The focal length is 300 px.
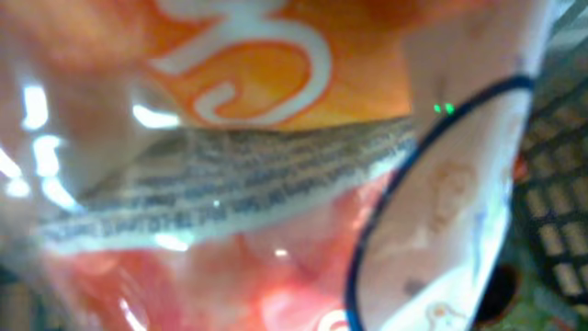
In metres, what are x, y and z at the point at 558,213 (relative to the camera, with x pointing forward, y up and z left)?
(0.264, -0.042, -0.236)

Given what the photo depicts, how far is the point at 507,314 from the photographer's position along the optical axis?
0.222 metres

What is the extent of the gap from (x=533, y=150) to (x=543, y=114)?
3.8cm

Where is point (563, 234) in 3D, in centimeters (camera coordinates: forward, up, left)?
(26.2, -6.1, -23.8)

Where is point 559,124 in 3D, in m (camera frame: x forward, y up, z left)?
(0.242, 0.034, -0.218)

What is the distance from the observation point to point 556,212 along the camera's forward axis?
26.5cm

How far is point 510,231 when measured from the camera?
0.308m

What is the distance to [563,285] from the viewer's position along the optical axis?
268mm

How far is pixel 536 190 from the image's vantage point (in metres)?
0.280

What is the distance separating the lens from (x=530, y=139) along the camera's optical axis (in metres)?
0.270

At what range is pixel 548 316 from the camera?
0.219 meters

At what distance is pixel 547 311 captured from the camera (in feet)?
0.723

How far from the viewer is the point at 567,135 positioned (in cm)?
24.1
